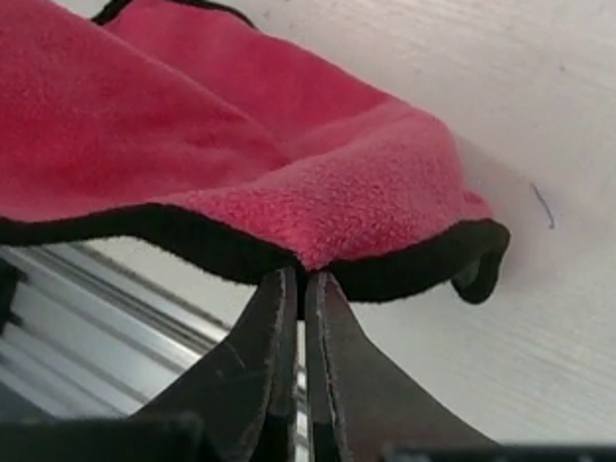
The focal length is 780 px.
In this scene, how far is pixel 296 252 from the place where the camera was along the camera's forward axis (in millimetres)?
156

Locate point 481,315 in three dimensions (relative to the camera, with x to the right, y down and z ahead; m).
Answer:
(0.088, 0.043, 0.394)

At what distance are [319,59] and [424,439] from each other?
1.171ft

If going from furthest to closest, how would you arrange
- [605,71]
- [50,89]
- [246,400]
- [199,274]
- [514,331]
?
1. [199,274]
2. [514,331]
3. [605,71]
4. [50,89]
5. [246,400]

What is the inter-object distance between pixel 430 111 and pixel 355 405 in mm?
329

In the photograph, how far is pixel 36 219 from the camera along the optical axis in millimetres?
197

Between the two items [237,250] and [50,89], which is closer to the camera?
[237,250]

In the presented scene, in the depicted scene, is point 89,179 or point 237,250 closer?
point 237,250

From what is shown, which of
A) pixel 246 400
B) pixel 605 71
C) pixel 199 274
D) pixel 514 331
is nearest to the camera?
pixel 246 400

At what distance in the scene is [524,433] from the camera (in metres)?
0.39

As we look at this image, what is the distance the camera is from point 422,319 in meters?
0.41

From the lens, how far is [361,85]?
0.41 metres

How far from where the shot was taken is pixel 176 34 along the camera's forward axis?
1.473ft

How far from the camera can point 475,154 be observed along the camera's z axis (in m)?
0.39

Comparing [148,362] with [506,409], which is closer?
[506,409]

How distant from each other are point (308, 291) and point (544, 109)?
27.3cm

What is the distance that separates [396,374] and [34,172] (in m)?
0.15

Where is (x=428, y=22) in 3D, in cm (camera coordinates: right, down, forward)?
(6.2, -10.8, 39.8)

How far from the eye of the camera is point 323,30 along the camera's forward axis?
1.385ft

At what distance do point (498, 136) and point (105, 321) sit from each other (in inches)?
10.60

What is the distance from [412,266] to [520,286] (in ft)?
0.73

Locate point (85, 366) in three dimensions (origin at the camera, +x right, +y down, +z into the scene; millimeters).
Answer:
(-143, 87, 501)

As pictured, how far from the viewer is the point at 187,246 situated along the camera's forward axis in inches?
6.54
